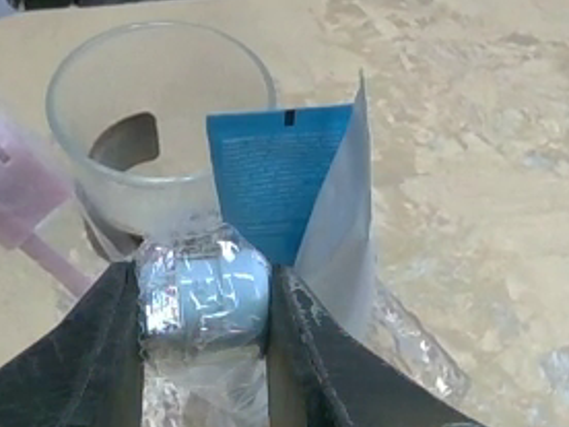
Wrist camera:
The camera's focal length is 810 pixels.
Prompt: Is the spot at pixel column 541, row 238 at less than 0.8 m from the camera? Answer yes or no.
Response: Yes.

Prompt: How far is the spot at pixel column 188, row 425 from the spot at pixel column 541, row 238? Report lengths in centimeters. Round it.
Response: 20 cm.

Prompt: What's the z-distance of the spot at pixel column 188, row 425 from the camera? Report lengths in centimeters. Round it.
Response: 33 cm.

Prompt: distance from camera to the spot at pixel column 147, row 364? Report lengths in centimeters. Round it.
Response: 13 cm.

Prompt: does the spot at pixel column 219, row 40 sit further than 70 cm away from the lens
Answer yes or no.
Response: No.

